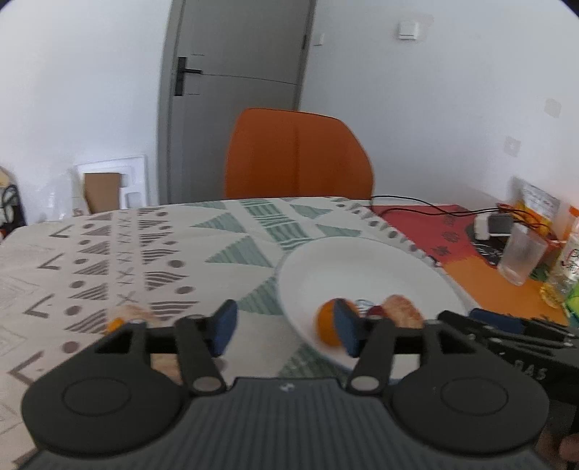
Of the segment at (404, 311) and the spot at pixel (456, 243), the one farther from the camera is the spot at pixel (456, 243).
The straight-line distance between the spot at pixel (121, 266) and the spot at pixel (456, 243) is 58.6 cm.
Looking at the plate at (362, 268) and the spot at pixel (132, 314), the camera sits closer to the spot at pixel (132, 314).
